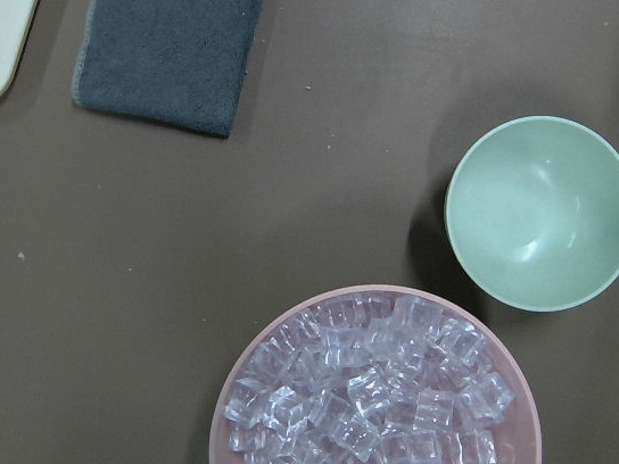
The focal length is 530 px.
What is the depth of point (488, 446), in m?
0.35
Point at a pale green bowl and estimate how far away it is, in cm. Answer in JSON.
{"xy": [542, 210], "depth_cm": 40.7}
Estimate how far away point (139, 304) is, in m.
0.41
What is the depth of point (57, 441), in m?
0.40
